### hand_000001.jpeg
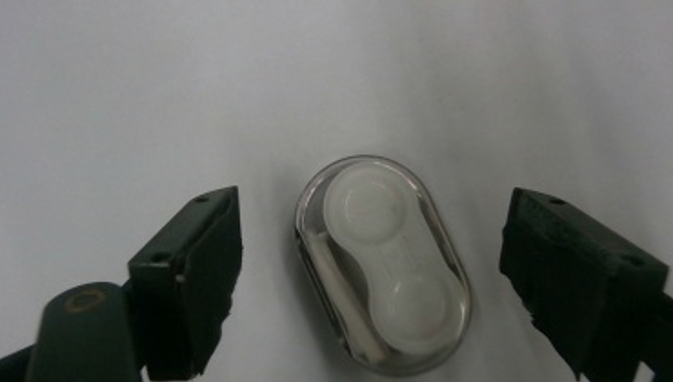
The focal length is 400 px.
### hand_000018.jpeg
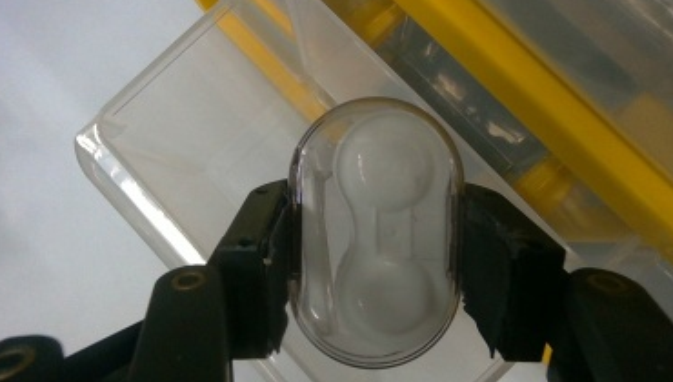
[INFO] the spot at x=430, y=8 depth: 98 millimeters
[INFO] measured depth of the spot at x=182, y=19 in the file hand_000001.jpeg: 133 millimeters
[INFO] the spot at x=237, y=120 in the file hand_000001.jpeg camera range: 132 millimeters
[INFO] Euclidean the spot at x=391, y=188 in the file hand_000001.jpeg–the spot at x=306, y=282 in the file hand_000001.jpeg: 44 millimeters
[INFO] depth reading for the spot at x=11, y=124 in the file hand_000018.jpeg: 305 millimeters
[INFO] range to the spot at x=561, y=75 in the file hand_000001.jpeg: 133 millimeters
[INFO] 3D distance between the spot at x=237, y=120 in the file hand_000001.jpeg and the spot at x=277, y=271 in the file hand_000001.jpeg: 52 millimeters
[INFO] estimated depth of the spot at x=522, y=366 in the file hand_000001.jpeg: 129 millimeters
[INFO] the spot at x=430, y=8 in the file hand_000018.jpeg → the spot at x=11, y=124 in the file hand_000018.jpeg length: 346 millimeters
